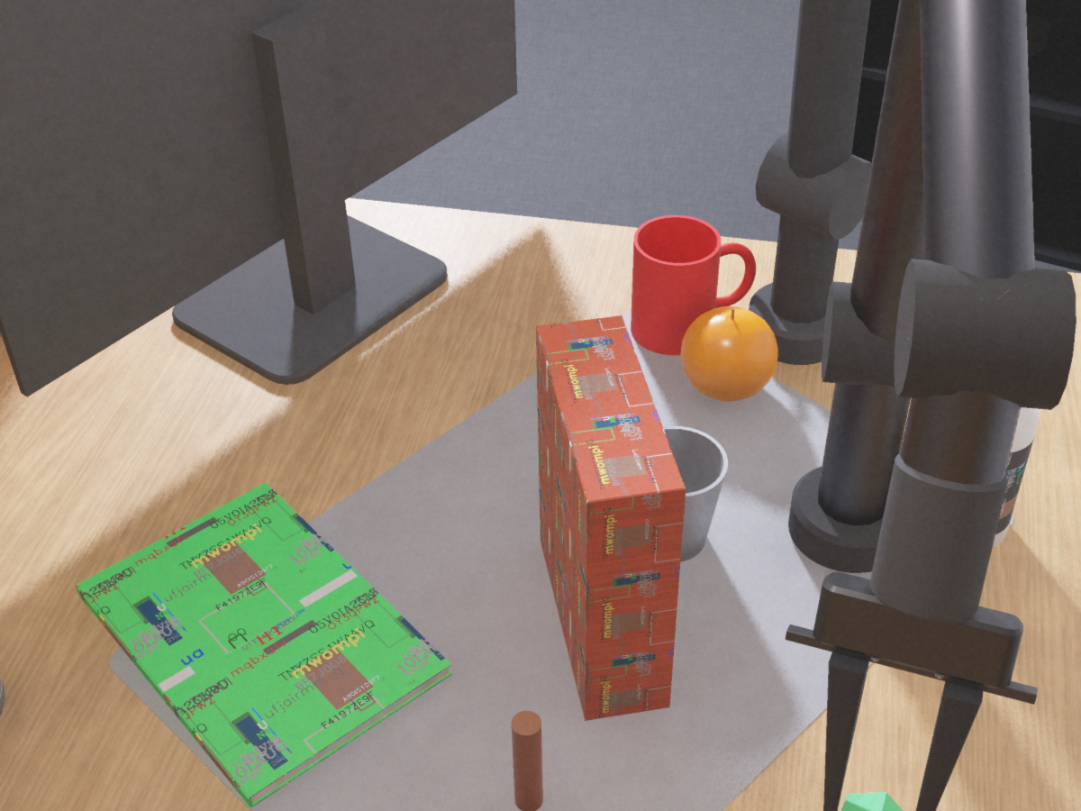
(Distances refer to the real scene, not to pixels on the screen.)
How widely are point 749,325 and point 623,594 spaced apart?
0.359 m

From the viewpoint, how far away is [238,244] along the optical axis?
4.029ft

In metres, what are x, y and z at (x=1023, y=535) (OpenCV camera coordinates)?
(0.370, 0.100, 1.099)

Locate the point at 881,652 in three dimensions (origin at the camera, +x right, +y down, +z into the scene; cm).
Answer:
(18.1, 13.2, 76.4)

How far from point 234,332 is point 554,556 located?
42.3 centimetres

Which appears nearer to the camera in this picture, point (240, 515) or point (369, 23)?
point (240, 515)

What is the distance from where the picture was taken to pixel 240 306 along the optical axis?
51.77 inches

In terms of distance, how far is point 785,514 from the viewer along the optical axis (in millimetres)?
1118

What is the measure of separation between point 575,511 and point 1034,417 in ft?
1.166

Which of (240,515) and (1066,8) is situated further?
(1066,8)

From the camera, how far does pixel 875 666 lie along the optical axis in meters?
1.007

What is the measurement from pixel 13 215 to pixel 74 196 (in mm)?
52

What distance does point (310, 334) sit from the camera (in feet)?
4.207

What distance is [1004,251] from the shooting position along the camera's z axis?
0.693 m

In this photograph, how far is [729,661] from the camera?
1.011m

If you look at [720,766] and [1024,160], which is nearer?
[1024,160]

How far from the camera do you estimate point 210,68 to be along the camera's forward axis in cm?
112.3
